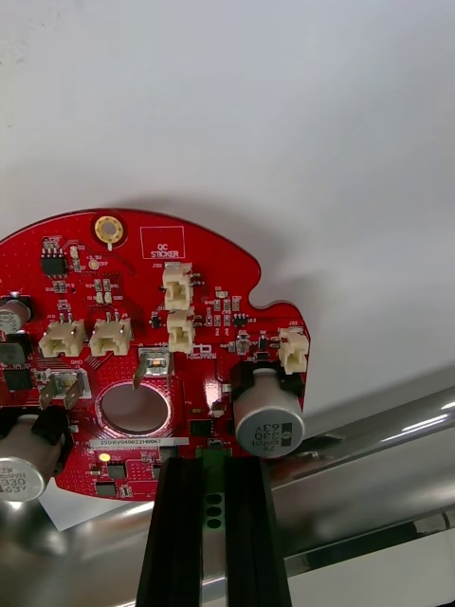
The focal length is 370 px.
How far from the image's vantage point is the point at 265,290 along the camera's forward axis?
0.107m

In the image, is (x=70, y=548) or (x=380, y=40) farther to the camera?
(x=70, y=548)

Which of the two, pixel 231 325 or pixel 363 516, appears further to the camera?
pixel 363 516

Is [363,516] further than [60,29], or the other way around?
[363,516]

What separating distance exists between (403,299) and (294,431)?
5.3 centimetres

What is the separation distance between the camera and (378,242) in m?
0.102

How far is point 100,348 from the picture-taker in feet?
0.294

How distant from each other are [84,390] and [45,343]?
1.9cm

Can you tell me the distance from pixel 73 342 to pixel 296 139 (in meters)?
0.073

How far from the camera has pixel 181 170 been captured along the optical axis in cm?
9.2

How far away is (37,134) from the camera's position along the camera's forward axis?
8.7cm

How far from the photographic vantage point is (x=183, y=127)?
0.088 m

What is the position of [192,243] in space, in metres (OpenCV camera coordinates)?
(-0.006, -0.012, 0.085)

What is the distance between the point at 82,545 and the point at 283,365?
0.115 meters

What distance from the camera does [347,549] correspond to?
0.373 feet

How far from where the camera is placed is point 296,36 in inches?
3.22

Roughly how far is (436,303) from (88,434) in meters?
0.109

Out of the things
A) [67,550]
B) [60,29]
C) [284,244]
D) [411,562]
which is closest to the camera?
[60,29]

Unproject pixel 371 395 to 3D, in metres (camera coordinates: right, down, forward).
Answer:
(0.051, 0.034, 0.125)

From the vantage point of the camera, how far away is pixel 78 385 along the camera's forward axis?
0.324 feet

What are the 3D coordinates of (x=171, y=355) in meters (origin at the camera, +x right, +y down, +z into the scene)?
(-0.012, 0.016, 0.097)

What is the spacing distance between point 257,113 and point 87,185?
0.045 m

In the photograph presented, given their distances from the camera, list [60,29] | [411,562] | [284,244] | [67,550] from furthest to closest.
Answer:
[411,562]
[67,550]
[284,244]
[60,29]
